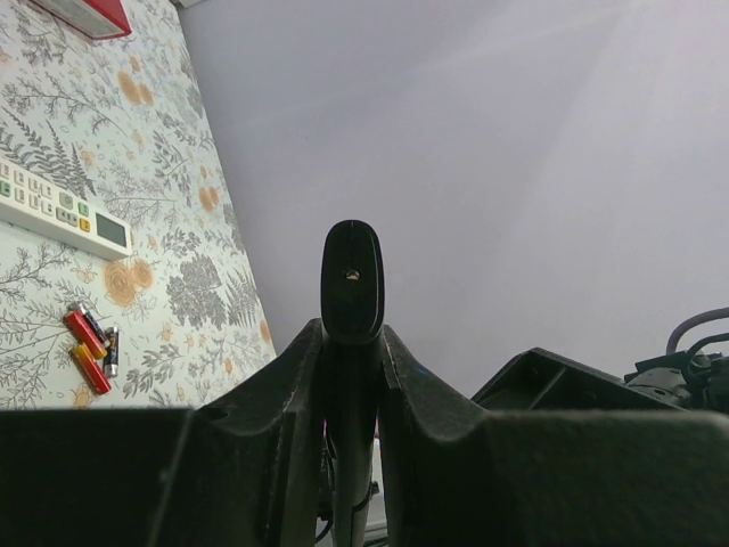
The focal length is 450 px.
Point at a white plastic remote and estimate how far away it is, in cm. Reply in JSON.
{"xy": [34, 204], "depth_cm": 30.9}
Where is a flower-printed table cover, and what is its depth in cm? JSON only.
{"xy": [105, 119], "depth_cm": 46.2}
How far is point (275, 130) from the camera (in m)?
0.813
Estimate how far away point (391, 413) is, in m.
0.076
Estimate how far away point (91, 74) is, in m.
0.459
